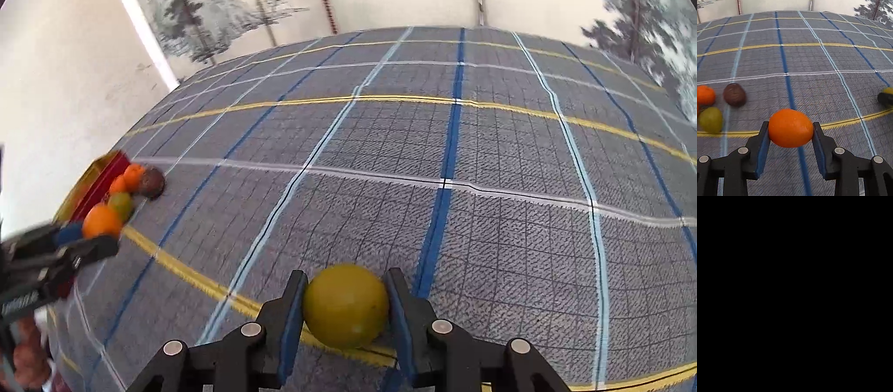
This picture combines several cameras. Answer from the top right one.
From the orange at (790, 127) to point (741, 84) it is 16.0 cm.
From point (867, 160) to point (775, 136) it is 7.0 cm.
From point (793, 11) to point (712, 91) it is 52.5 cm.
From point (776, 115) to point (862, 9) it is 102.3 cm.
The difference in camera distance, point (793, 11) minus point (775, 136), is 41.2 cm.
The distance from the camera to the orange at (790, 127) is 10.2 cm.
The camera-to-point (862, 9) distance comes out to 71.7 cm.
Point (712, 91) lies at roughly 18.1 cm from the camera.
